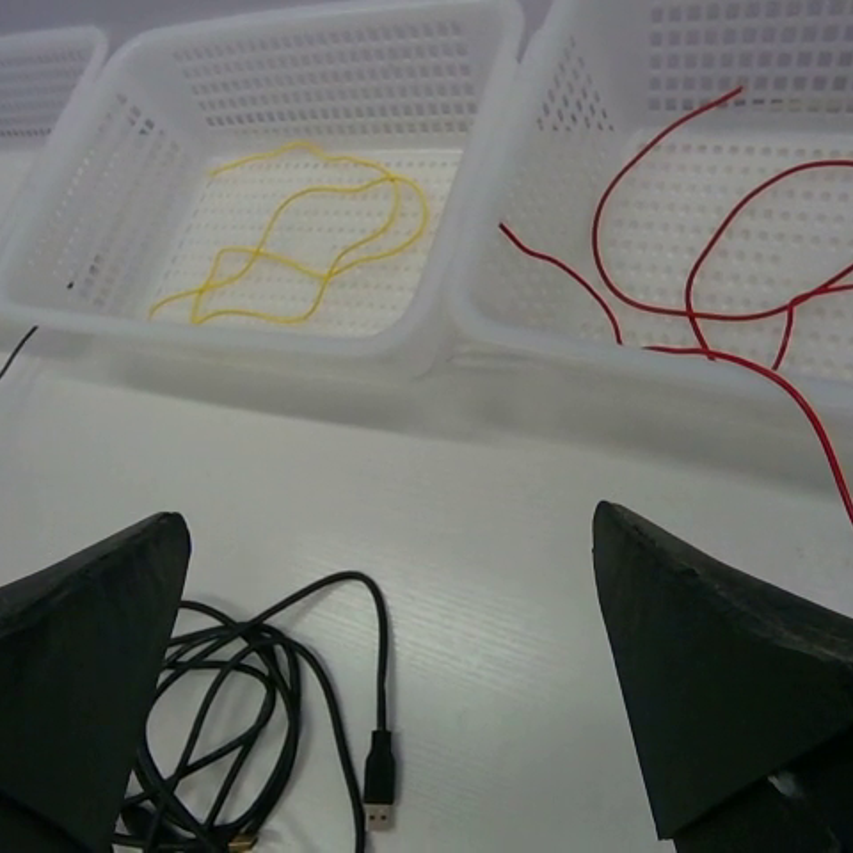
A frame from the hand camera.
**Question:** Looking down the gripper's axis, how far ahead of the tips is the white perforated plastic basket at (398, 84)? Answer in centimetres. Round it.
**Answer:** 43

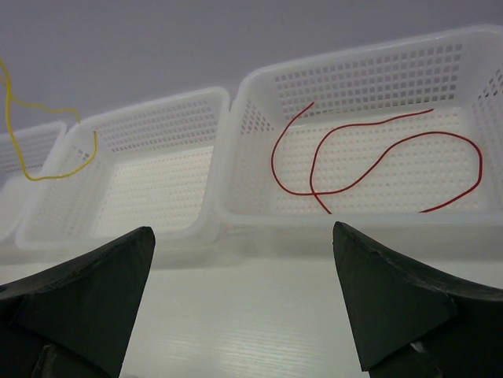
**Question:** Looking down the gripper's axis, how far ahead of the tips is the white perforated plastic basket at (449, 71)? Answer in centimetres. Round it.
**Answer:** 30

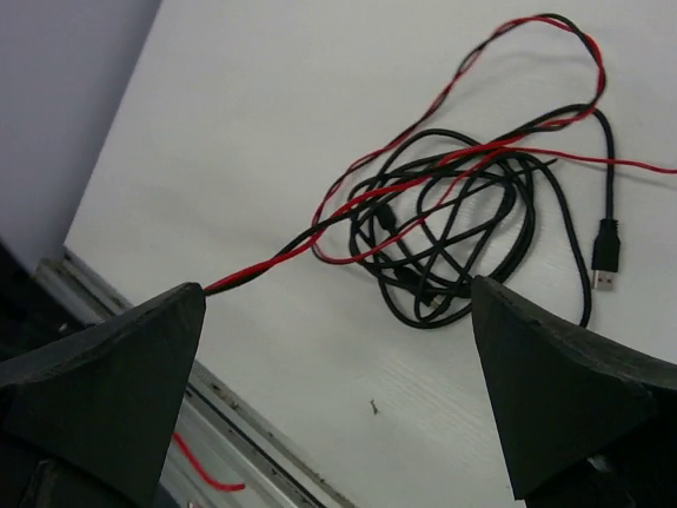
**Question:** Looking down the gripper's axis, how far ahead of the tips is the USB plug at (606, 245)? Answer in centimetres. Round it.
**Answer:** 11

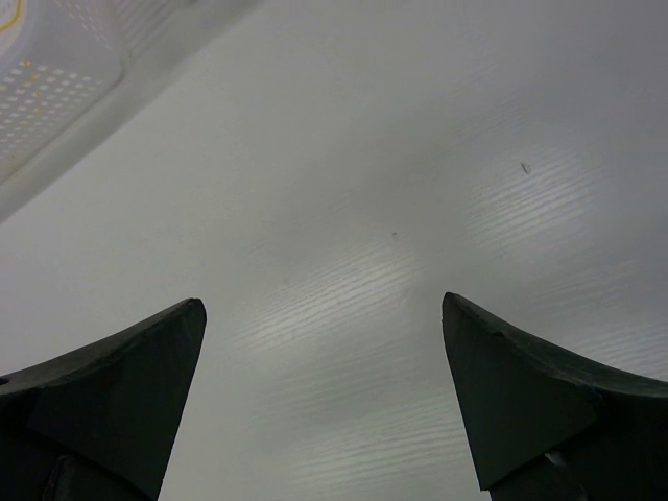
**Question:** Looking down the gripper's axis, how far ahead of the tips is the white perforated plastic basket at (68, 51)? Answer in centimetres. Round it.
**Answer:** 24

